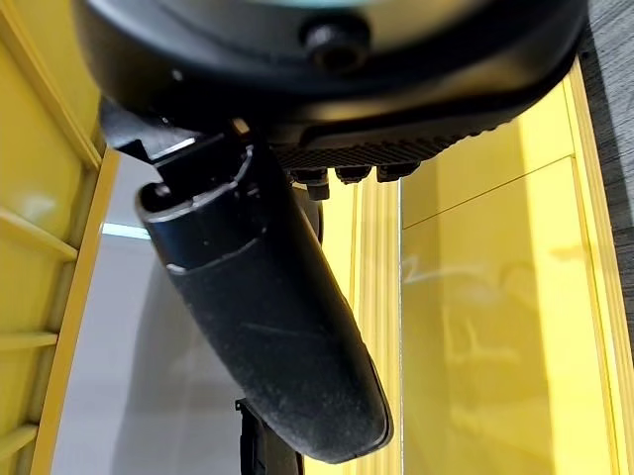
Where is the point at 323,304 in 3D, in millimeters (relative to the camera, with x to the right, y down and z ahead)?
(2, 14, 72)

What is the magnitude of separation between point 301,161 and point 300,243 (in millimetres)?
24

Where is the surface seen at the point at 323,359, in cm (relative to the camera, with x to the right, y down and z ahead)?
(0.2, 2.9, 7.5)

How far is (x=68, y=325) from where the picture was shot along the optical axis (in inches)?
18.06

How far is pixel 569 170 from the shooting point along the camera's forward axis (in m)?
0.451

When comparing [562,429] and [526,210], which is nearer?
[562,429]

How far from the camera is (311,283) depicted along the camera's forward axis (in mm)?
69

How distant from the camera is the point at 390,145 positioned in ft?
0.226

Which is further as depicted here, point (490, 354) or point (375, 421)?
point (490, 354)

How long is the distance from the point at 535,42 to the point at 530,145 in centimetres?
59.4

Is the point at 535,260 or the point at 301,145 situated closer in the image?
the point at 301,145

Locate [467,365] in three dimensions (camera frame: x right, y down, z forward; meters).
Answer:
(0.289, 0.231, 0.567)

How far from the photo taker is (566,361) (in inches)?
16.40

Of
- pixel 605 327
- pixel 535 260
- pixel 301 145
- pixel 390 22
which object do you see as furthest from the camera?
pixel 535 260

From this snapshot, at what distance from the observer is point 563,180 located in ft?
1.502

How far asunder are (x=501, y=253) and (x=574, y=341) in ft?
0.576

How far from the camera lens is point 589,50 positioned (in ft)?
1.974

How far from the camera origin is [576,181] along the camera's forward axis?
0.440 meters

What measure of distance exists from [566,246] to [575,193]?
8.1 cm

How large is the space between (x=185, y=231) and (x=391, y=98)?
44mm

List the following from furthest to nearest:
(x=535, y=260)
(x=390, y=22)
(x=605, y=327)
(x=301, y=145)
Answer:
1. (x=535, y=260)
2. (x=605, y=327)
3. (x=301, y=145)
4. (x=390, y=22)

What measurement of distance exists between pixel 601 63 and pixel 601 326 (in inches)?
21.70

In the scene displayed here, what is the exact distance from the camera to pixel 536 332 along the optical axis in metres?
0.459
